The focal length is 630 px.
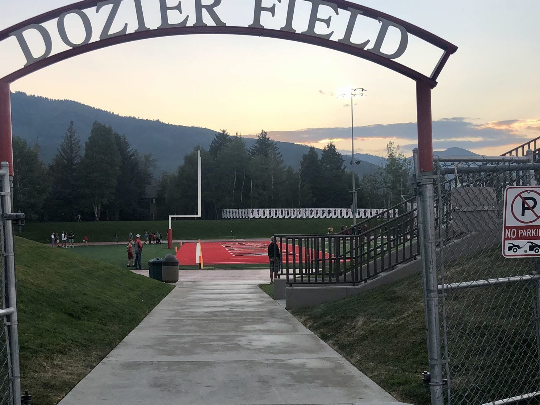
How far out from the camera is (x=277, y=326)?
38.7ft

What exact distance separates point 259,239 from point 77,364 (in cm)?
5883

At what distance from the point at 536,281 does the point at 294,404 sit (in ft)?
8.27

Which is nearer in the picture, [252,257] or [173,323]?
[173,323]

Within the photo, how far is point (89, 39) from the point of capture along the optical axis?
6711 mm

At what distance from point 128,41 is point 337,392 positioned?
4.45 m

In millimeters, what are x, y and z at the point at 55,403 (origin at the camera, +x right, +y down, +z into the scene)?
(-2161, 2033, 6229)

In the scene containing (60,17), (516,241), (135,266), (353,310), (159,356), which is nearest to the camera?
(516,241)

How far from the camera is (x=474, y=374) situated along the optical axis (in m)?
6.98

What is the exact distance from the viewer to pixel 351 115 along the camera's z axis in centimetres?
6373

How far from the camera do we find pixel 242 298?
672 inches

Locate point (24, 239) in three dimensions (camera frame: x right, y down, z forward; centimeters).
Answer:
(-702, 107, 1747)

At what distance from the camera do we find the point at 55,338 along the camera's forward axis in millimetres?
9275

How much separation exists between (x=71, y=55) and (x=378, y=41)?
11.2 feet

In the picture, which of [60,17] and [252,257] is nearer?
[60,17]

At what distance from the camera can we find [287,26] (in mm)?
7037

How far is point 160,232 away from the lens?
72313mm

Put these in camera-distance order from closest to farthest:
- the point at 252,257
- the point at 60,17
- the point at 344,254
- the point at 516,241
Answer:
the point at 516,241, the point at 60,17, the point at 344,254, the point at 252,257

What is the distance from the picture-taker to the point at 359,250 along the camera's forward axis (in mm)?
13663

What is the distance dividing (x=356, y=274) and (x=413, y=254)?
1251 millimetres

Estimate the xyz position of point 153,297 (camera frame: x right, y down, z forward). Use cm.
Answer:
(-312, 254, 1662)

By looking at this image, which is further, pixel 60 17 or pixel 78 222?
pixel 78 222

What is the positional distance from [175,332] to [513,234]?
279 inches
